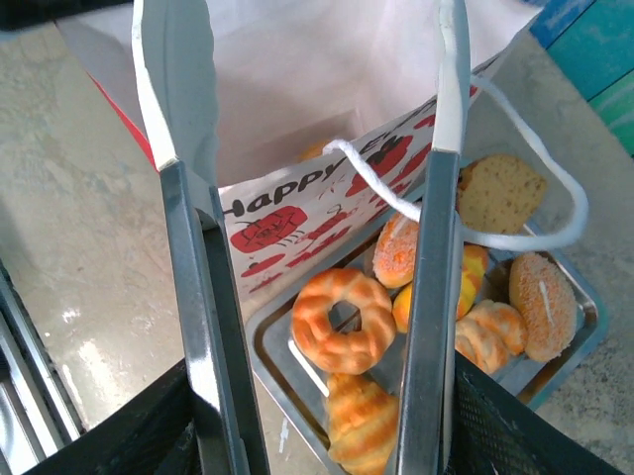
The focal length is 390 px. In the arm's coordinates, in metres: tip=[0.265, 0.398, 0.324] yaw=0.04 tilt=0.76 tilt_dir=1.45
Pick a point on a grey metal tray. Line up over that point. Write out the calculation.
Grey metal tray: pixel (271, 345)
Spot straight below the gripper: (280, 348)
Error right in the picture ≈ -0.009 m
Error up in the picture ≈ 0.003 m
Picture right, in the arm's axes = (cos(yaw), sin(yaw)) = (cos(0.04), sin(0.04)) = (0.999, 0.040)
Picture up, in the arm's axes = (-sin(yaw), cos(yaw)) = (-0.040, 0.999)
Move = error right · picture right + error up · picture up = -0.009 · (0.999, 0.040) + 0.003 · (-0.040, 0.999) = (-0.009, 0.003) m
Target = tip + move = (0.265, 0.398) + (-0.009, 0.003) = (0.256, 0.401) m
Length of the move = √((-0.009)² + 0.003²) = 0.009 m
Lined up to begin with (within 0.02 m)? 0.009 < 0.02, so yes
